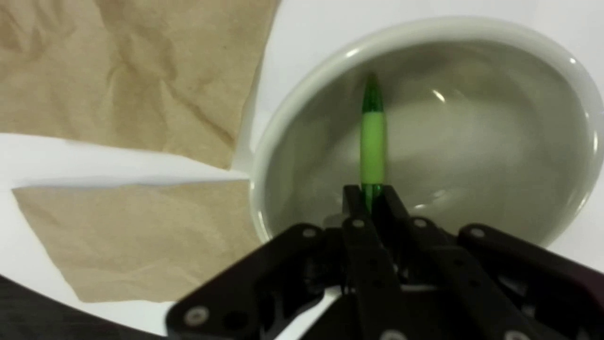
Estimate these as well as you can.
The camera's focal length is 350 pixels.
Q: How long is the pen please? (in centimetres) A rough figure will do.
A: 6
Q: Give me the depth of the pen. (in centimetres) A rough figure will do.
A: 16
